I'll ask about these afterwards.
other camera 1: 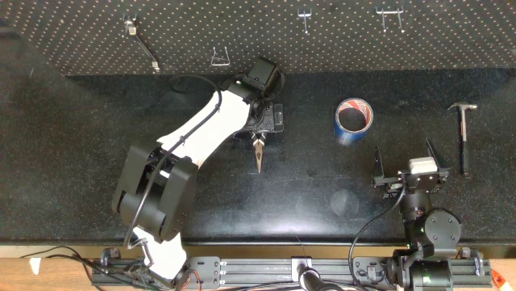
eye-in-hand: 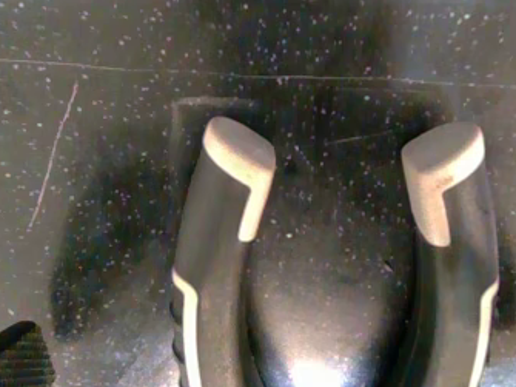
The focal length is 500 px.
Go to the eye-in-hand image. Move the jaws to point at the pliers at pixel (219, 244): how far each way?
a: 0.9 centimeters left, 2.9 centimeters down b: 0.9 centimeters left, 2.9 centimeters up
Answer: b
